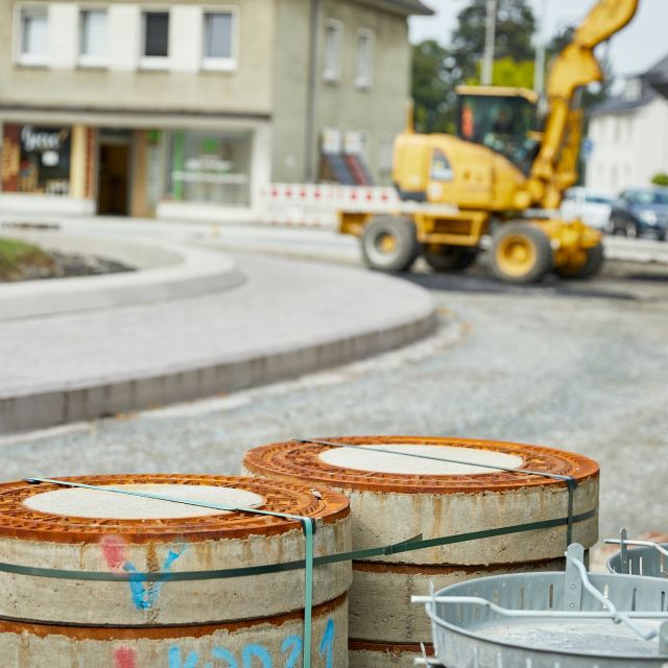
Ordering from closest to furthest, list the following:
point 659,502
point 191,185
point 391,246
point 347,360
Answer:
1. point 659,502
2. point 347,360
3. point 391,246
4. point 191,185

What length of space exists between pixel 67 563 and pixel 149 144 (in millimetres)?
41844

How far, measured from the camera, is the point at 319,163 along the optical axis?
1719 inches

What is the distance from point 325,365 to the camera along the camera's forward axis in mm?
12789

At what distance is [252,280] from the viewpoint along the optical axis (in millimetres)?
19484

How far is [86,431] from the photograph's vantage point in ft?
30.6

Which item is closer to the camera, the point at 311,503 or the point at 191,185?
the point at 311,503

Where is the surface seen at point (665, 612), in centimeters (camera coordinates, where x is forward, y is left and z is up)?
(299, -66, -55)

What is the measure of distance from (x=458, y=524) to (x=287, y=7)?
129 feet

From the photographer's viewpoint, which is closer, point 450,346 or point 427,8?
point 450,346

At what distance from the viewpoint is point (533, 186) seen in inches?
936

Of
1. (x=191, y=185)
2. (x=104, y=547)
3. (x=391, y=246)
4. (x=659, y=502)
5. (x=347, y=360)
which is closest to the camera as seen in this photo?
(x=104, y=547)

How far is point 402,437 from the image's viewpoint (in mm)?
4387

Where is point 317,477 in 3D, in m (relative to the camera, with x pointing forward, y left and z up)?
(3.67, 0.04, -0.35)

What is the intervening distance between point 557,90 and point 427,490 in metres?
20.8

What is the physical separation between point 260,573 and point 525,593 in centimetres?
59

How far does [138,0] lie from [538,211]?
2190cm

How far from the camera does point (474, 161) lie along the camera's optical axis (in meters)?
23.6

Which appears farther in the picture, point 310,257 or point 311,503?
point 310,257

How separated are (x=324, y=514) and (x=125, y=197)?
4268cm

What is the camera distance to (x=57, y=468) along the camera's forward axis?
26.7 feet

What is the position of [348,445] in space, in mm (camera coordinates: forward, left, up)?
(4223, -40, -312)

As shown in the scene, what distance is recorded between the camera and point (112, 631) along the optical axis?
293cm
